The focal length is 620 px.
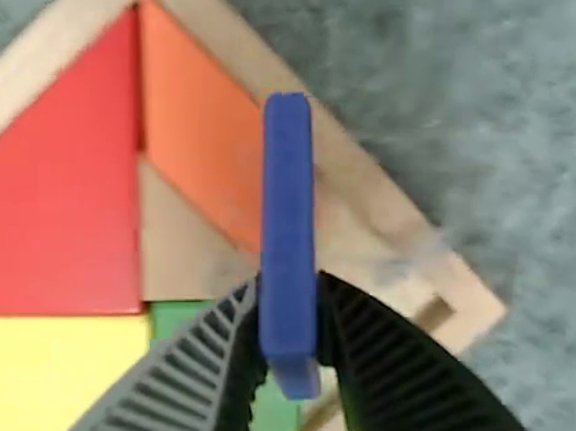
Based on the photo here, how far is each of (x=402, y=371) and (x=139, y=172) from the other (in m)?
0.074

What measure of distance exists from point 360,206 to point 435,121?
1.08 inches

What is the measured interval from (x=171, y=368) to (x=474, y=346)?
9.1 cm

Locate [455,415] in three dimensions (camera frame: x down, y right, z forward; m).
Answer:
(0.028, 0.024, 0.086)

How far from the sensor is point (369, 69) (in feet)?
0.468

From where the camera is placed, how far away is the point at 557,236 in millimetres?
152

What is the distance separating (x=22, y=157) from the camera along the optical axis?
13.8 cm

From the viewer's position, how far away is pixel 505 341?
159 millimetres

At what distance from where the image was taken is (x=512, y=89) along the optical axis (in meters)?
0.143

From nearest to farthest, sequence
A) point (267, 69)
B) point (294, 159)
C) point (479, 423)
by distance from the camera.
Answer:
point (479, 423), point (294, 159), point (267, 69)

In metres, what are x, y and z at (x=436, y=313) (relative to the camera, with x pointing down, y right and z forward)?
(0.024, 0.037, 0.151)

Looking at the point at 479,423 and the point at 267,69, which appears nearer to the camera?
the point at 479,423

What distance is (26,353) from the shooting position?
15.0cm

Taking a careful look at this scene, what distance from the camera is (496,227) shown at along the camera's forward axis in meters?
0.151

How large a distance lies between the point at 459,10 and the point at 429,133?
0.095 feet

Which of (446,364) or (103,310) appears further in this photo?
(103,310)

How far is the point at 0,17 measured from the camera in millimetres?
141
